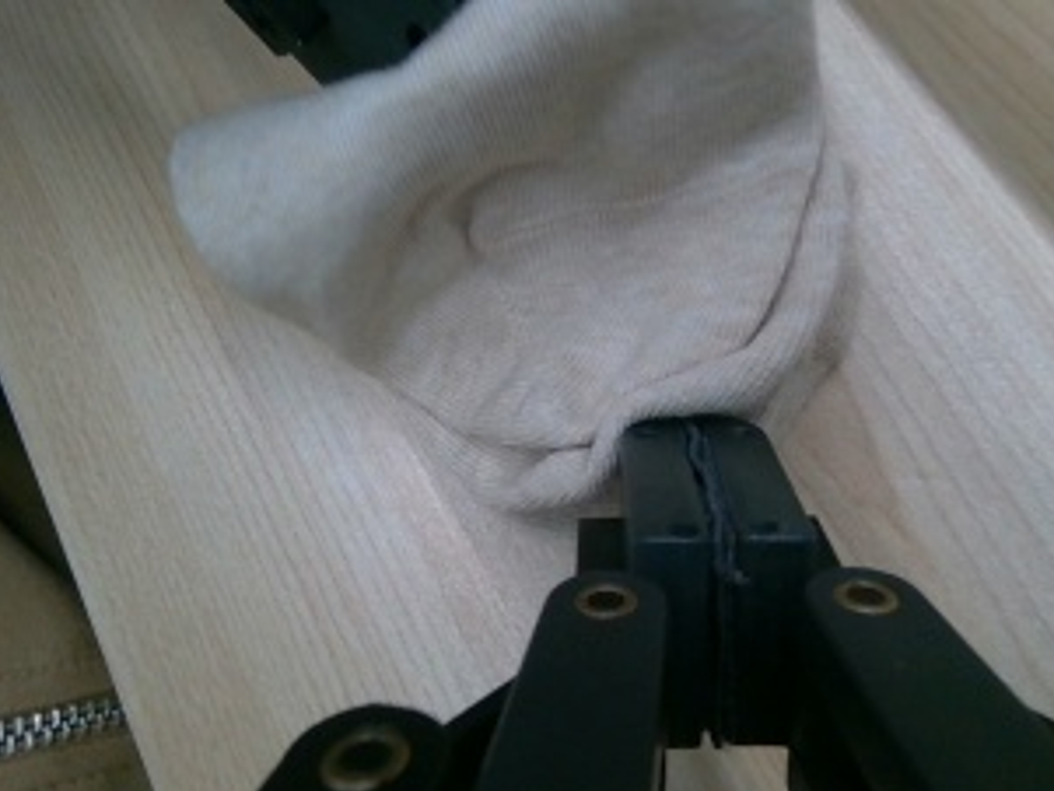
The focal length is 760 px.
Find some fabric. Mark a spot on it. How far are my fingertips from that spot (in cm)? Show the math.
Where the fingertips would meet: at (682, 464), depth ~ 11.2 cm
Fabric: at (534, 215), depth ~ 9.6 cm
Ahead = object depth - fingertip depth = 9.6 - 11.2 = -1.6 cm
Right of the fingertips ~ -2.0 cm
Down from the fingertips ~ -3.2 cm
Total distance = sqrt(ahead**2 + right**2 + down**2) = sqrt((-1.6)**2 + (-2.0)**2 + (-3.2)**2) = 4.1 cm
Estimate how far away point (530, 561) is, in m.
0.121
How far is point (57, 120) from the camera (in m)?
0.156
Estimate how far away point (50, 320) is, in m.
0.145
